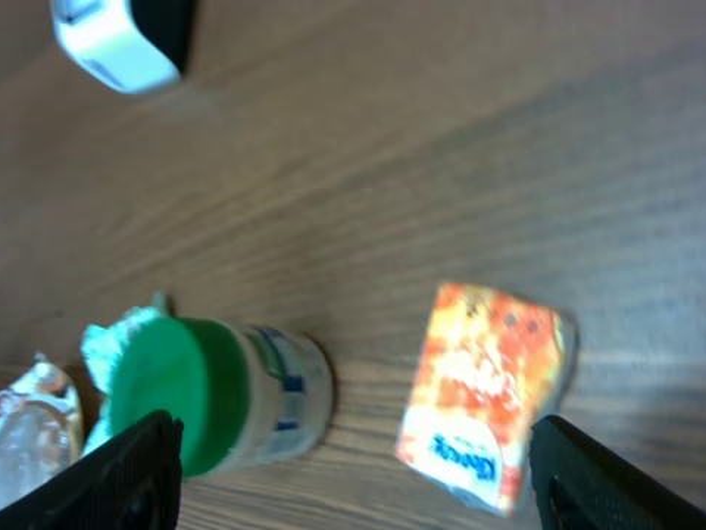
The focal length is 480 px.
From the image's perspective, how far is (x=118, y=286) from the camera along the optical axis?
1.253ft

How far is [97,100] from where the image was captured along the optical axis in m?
0.471

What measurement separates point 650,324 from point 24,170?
0.618 m

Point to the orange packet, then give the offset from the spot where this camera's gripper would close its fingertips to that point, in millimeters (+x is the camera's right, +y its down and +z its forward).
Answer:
[481, 390], offset (46, 13, 84)

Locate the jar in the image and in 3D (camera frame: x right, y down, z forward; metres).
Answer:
(219, 398), at (-0.051, 0.051, 0.184)

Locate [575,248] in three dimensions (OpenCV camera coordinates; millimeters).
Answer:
(92, -7, 193)

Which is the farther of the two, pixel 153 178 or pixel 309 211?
pixel 153 178

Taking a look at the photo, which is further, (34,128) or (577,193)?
(34,128)

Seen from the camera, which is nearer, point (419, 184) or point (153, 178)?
point (419, 184)

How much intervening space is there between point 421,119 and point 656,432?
0.574 ft

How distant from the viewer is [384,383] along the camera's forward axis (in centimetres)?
23.1

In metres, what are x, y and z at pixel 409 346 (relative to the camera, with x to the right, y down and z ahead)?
(0.027, 0.039, 0.227)

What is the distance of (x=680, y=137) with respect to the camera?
17.9 centimetres

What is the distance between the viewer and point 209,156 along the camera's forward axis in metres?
0.348

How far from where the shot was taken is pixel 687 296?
168 millimetres

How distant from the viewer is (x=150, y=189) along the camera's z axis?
1.259 feet

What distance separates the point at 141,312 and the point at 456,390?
0.229 metres

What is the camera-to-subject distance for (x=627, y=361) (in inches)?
6.88
